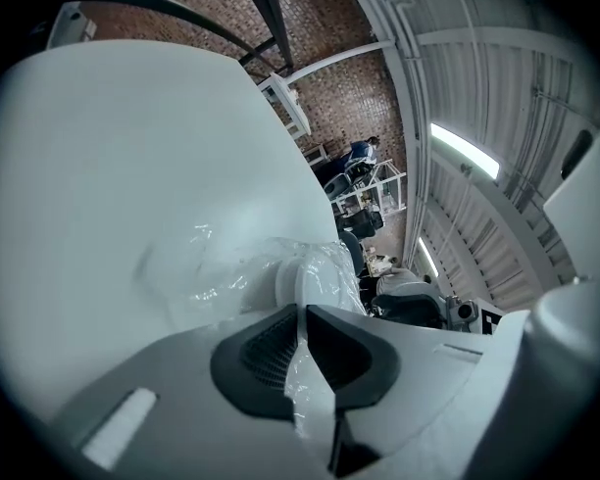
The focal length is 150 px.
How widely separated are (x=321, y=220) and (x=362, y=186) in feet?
8.719

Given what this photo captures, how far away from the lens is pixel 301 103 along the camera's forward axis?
183.6 centimetres

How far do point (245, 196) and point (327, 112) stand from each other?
2777 mm

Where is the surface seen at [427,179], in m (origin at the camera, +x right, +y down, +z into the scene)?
(2.568, -1.189, 2.267)

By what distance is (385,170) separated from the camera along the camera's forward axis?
265.2 centimetres

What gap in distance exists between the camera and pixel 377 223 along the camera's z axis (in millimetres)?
2250

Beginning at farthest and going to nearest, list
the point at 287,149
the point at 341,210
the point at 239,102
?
1. the point at 341,210
2. the point at 287,149
3. the point at 239,102

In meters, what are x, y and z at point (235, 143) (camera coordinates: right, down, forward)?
(-0.084, -0.125, 0.161)

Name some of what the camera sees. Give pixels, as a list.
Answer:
- film (307,378)

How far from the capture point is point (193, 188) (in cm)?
10.0

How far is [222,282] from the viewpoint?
104 mm

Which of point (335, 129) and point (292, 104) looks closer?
point (292, 104)

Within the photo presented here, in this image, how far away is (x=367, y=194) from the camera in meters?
2.807

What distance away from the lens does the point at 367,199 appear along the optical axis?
9.000 feet

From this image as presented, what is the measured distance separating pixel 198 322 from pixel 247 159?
191mm

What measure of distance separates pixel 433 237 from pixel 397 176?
8.571ft

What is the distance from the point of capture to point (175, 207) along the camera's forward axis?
8.4 centimetres

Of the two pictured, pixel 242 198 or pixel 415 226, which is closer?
pixel 242 198
